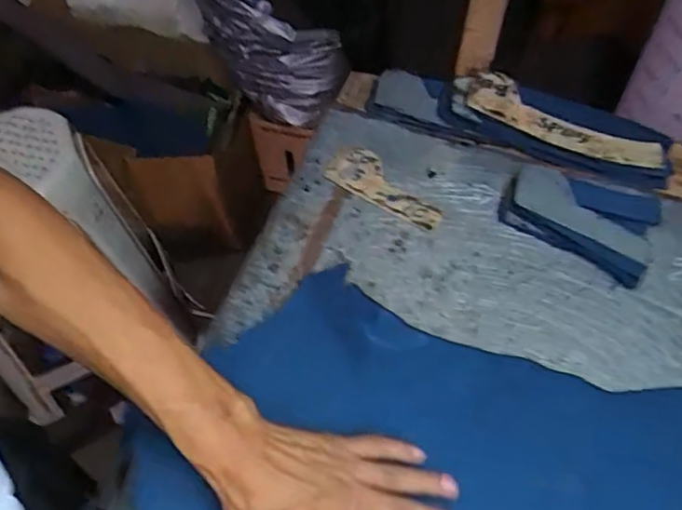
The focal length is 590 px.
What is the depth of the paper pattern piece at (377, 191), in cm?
60.3
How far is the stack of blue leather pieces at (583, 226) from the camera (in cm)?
57.5
